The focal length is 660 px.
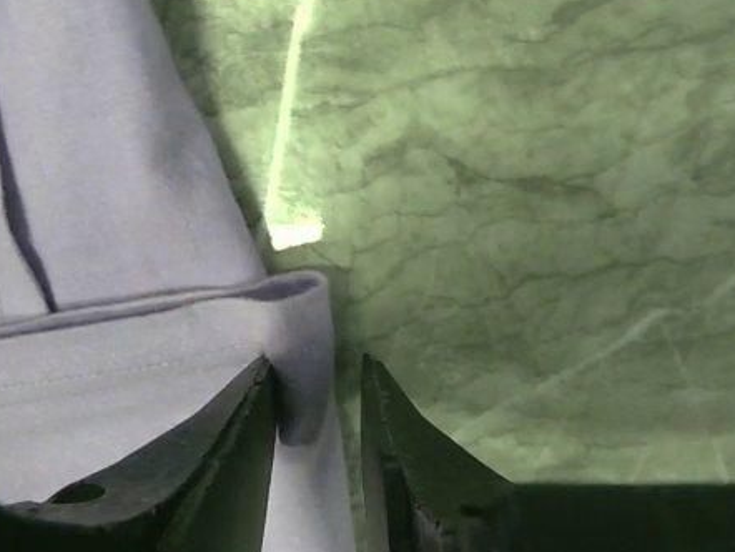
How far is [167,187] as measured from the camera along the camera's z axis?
0.134 meters

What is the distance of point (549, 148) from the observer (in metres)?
0.125

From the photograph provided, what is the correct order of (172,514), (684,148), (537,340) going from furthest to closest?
(537,340)
(684,148)
(172,514)

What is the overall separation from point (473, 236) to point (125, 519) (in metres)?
0.092

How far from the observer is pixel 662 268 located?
0.427 ft

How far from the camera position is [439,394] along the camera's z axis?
5.92 inches

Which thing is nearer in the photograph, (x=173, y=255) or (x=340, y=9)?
(x=340, y=9)

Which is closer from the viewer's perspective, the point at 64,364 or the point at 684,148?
the point at 684,148

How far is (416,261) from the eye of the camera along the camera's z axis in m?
0.138

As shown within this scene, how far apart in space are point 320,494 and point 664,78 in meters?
0.118

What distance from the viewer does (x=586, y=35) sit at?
0.381ft

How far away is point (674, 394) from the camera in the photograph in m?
0.141

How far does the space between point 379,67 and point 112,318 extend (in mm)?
83

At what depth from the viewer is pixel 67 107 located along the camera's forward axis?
0.130 metres

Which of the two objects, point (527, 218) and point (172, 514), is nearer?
point (172, 514)

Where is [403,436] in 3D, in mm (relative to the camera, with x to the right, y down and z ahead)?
(5, 24, 97)

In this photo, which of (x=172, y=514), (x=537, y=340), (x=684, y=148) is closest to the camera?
(x=172, y=514)

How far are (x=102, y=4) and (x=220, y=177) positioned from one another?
0.039m

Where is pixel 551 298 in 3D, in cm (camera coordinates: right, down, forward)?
(3.8, 0.5, 13.7)

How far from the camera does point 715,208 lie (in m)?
0.124

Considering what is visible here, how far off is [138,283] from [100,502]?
8.4cm

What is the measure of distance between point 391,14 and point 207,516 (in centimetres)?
9.1

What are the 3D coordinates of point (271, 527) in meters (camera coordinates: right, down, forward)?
(-0.025, 0.066, 0.167)
